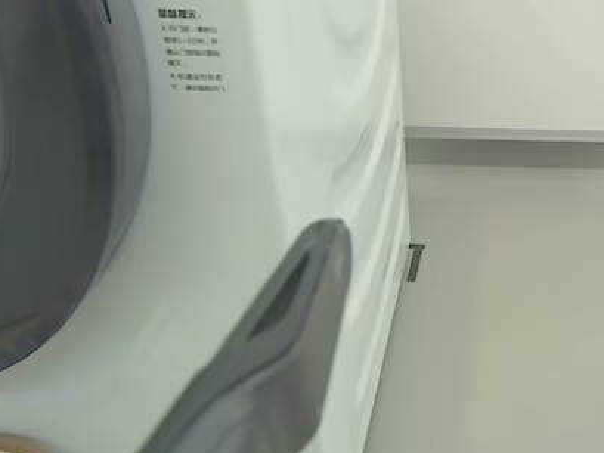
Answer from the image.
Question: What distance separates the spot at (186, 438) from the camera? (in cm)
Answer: 7.5 cm

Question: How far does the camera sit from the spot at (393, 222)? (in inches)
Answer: 32.7 in

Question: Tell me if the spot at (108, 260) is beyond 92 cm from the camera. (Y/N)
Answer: N

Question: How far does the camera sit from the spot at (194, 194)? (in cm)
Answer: 43.9 cm

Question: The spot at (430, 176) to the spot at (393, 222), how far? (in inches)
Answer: 13.2 in

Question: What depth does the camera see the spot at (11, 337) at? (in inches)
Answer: 18.5 in

